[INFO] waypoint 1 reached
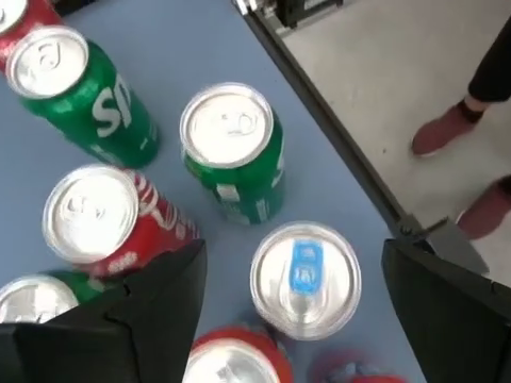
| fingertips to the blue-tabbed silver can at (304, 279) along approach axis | 40 millimeters |
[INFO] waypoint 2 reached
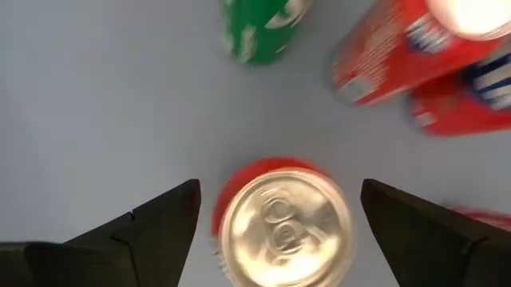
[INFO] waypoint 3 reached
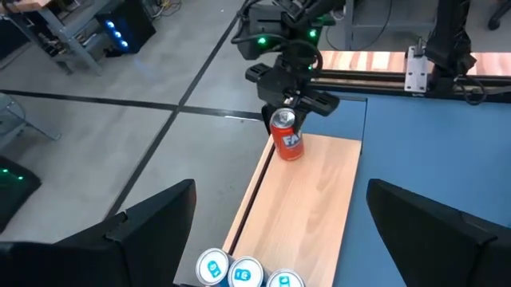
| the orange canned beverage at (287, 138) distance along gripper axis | 425 millimeters |
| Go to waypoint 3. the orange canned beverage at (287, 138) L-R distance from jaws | 50 millimeters right |
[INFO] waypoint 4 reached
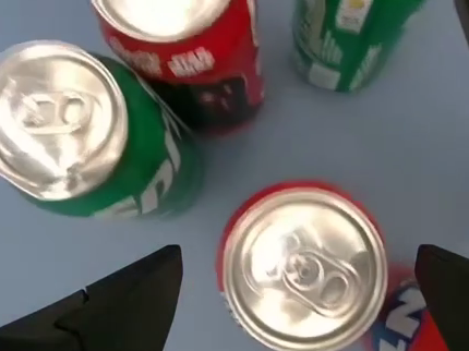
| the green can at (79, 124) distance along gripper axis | 21 millimeters |
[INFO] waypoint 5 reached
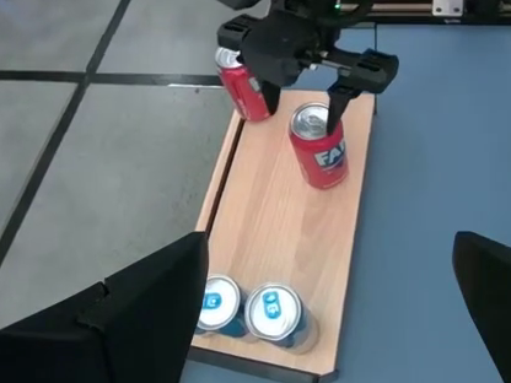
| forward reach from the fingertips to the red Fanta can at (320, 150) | 358 millimeters |
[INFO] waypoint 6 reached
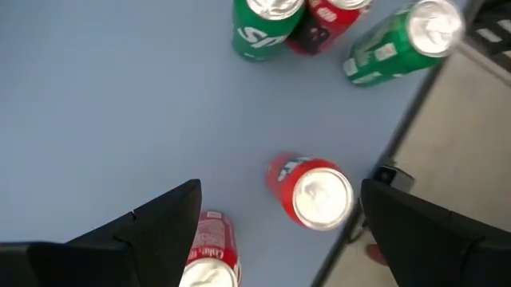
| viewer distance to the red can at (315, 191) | 219 millimeters |
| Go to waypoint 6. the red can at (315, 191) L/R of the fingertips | right |
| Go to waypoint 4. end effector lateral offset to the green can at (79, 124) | 72 millimeters left |
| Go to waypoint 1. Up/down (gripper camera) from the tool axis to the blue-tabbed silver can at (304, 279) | down |
